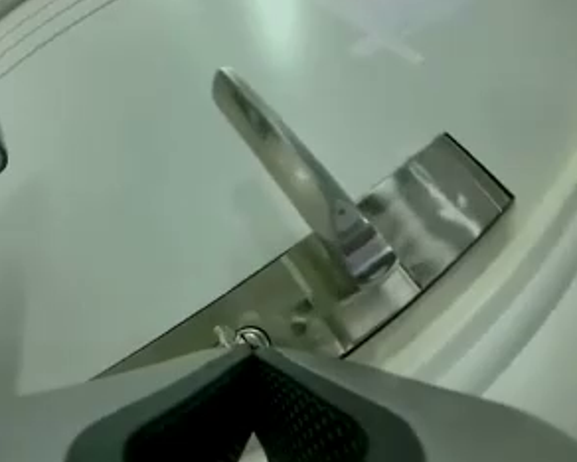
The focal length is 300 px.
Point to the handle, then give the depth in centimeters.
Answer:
[291, 174], 13.4 centimeters

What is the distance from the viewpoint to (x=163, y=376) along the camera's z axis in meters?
0.080

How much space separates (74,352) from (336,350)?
0.576ft

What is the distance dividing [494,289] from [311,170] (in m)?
0.143

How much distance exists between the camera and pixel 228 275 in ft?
0.619

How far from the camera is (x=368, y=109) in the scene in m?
0.226

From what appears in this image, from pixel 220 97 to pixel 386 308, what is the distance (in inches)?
5.99

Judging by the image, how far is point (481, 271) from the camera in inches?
6.99

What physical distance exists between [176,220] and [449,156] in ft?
0.668

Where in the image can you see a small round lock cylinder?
[247,340]

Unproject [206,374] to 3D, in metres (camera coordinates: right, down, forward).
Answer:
(-0.024, 0.045, 0.086)

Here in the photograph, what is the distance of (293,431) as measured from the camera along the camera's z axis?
0.089 meters

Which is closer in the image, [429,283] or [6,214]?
[429,283]

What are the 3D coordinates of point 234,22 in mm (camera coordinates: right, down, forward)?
(-54, -220, 270)

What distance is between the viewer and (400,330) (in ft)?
0.549

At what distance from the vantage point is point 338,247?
126 millimetres

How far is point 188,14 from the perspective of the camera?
28.0 centimetres

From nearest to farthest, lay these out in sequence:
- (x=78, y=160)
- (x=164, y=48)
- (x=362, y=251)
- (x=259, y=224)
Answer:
(x=362, y=251) → (x=259, y=224) → (x=78, y=160) → (x=164, y=48)

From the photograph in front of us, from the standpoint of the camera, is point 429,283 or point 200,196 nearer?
point 429,283
